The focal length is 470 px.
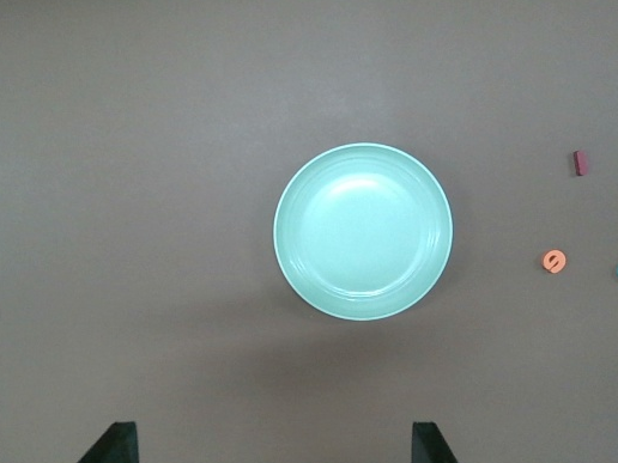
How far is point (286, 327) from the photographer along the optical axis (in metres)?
0.548

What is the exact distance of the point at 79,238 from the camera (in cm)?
54.1

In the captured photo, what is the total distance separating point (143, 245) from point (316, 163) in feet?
0.735

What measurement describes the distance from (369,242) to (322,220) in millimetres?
59

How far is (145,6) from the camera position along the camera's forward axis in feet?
1.709

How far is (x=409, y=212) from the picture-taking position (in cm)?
53.0

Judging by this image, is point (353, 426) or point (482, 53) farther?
point (353, 426)

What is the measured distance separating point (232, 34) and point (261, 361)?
0.378 m

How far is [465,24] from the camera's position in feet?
1.710

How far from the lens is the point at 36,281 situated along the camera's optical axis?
54.5cm

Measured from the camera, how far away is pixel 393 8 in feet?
1.707

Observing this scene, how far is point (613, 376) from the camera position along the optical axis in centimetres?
55.1

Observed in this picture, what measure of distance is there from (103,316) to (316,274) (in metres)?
0.261

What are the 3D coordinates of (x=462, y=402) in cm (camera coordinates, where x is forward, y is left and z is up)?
(55.4, -18.7, -20.9)

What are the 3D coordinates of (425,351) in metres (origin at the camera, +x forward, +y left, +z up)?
(0.550, -0.140, -0.144)

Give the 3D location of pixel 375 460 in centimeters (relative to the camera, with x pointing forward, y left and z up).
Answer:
(56.0, -8.2, -28.5)

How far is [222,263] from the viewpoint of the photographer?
543 mm

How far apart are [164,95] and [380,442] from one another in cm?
48.4

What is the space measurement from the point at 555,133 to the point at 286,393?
43.4 cm
